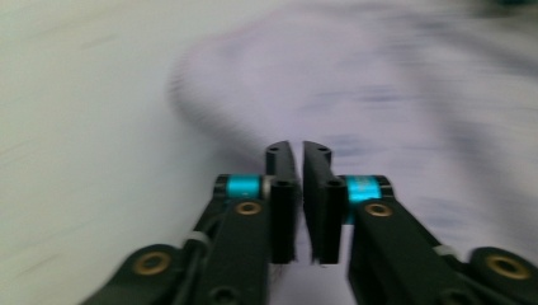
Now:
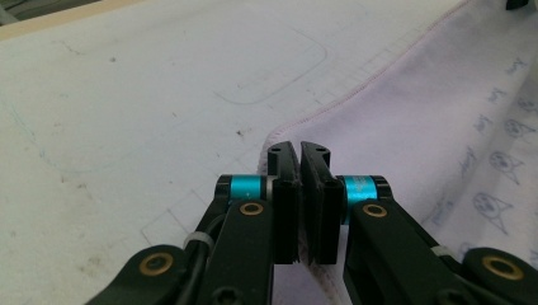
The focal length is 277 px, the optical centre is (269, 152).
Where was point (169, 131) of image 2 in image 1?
[166, 165]
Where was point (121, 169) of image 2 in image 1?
[93, 235]
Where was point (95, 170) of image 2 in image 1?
[52, 238]
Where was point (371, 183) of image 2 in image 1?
on the gripper
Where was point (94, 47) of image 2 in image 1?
[58, 25]
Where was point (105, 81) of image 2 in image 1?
[73, 80]
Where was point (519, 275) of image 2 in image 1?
on the gripper
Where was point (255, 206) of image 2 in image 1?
on the gripper
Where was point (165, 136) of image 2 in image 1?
[161, 174]
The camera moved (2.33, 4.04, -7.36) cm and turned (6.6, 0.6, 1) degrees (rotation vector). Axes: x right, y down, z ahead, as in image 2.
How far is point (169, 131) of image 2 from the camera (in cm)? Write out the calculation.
Same point in image 1: (166, 165)
Lens distortion: small
With the camera's turn undone = (166, 165) rotated by (-6.6, -0.6, -1) degrees = (162, 199)
Shift in y = 199 − 131 = 68 px
Pixels from centre = 199 − 152 = 47 px
Depth = (focal length × move down − pixels from centre × move ahead) ÷ shift = (277 × 4.04 − 47 × (-7.36)) ÷ 68 = (1119.08 − (-345.92)) ÷ 68 = 1465 ÷ 68 = 21.5 cm
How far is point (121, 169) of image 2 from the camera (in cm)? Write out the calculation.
Same point in image 1: (93, 235)
Lens distortion: small
With the camera's turn undone = (93, 235) rotated by (-6.6, -0.6, -1) degrees = (83, 275)
Shift in y = 275 − 169 = 106 px
Pixels from centre = 275 − 152 = 123 px
Depth = (focal length × move down − pixels from centre × move ahead) ÷ shift = (277 × 4.04 − 123 × (-7.36)) ÷ 106 = (1119.08 − (-905.28)) ÷ 106 = 2024.36 ÷ 106 = 19.1 cm
